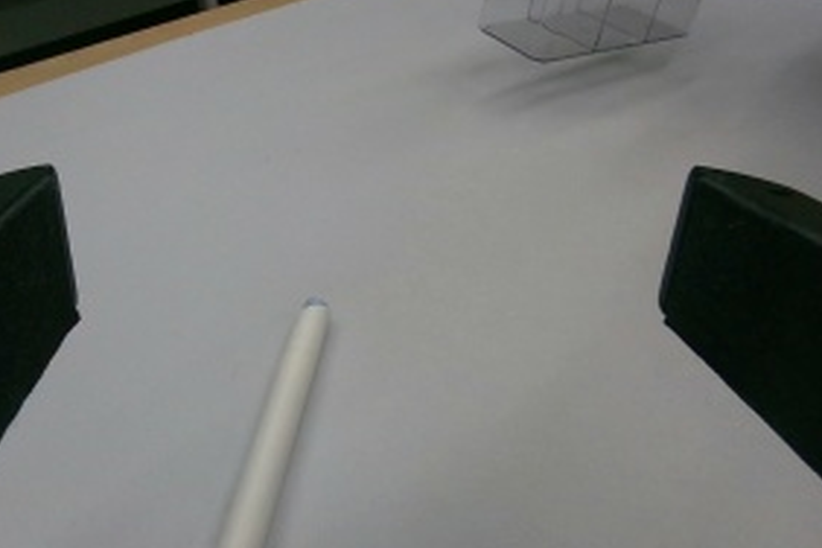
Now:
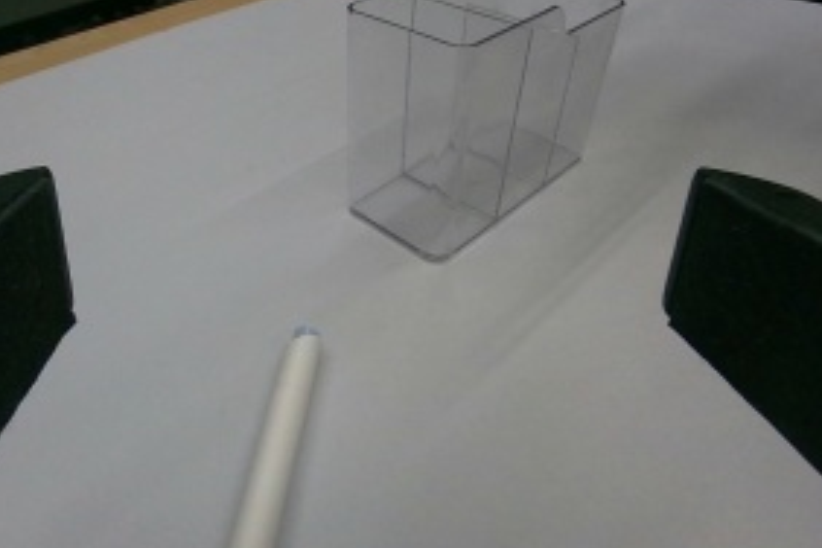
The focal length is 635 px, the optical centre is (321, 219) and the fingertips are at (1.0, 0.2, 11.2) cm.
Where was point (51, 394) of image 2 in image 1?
[59, 394]
